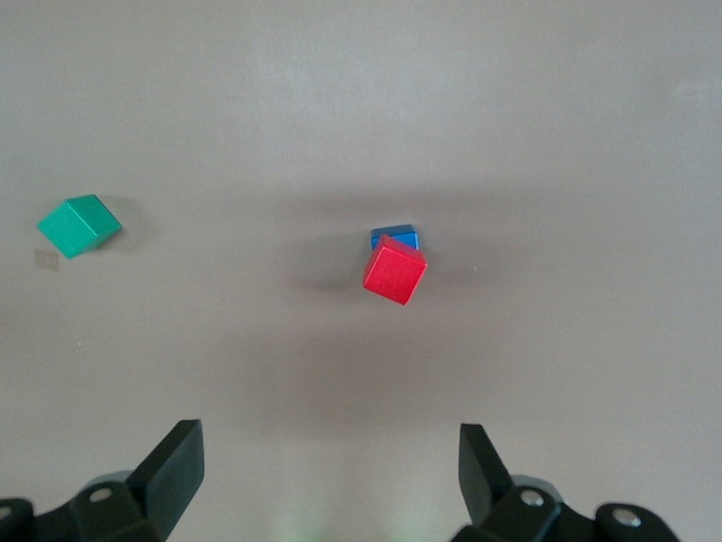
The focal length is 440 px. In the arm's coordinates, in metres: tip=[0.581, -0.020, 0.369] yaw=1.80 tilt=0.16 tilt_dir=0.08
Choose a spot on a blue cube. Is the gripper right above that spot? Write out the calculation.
Blue cube: pixel (404, 234)
Going straight down, the gripper lands at: (358, 238)
Error right in the image ≈ 0.051 m
Error up in the image ≈ 0.013 m
Image right, in the arm's axes = (cos(yaw), sin(yaw)) = (cos(1.80), sin(1.80)) = (-0.227, 0.974)
Image up, in the arm's axes = (-sin(yaw), cos(yaw)) = (-0.974, -0.227)
Move = error right × image right + error up × image up = 0.051 × (-0.227, 0.974) + 0.013 × (-0.974, -0.227) = (-0.024, 0.047) m
New position = tip + move = (0.581, -0.020) + (-0.024, 0.047) = (0.557, 0.027) m
Distance to move = √((-0.024)² + 0.047²) = 0.053 m
Lined up (within 0.02 m)? 0.053 ≥ 0.02, so no
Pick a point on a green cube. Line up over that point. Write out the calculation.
Green cube: pixel (81, 225)
Going straight down, the gripper lands at: (358, 238)
Error right in the image ≈ -0.300 m
Error up in the image ≈ 0.027 m
Image right, in the arm's axes = (cos(yaw), sin(yaw)) = (cos(1.80), sin(1.80)) = (-0.227, 0.974)
Image up, in the arm's axes = (-sin(yaw), cos(yaw)) = (-0.974, -0.227)
Move = error right × image right + error up × image up = -0.300 × (-0.227, 0.974) + 0.027 × (-0.974, -0.227) = (0.042, -0.298) m
New position = tip + move = (0.581, -0.020) + (0.042, -0.298) = (0.623, -0.318) m
Distance to move = √(0.042² + (-0.298)²) = 0.301 m
Lined up before the move (within 0.02 m)? 0.301 ≥ 0.02, so no
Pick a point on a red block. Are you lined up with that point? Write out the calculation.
Red block: pixel (397, 265)
Going straight down, the gripper lands at: (358, 238)
Error right in the image ≈ 0.040 m
Error up in the image ≈ -0.008 m
Image right, in the arm's axes = (cos(yaw), sin(yaw)) = (cos(1.80), sin(1.80)) = (-0.227, 0.974)
Image up, in the arm's axes = (-sin(yaw), cos(yaw)) = (-0.974, -0.227)
Move = error right × image right + error up × image up = 0.040 × (-0.227, 0.974) + (-0.008) × (-0.974, -0.227) = (-0.001, 0.041) m
New position = tip + move = (0.581, -0.020) + (-0.001, 0.041) = (0.580, 0.021) m
Distance to move = √((-0.001)² + 0.041²) = 0.041 m
Lined up (within 0.02 m)? 0.041 ≥ 0.02, so no
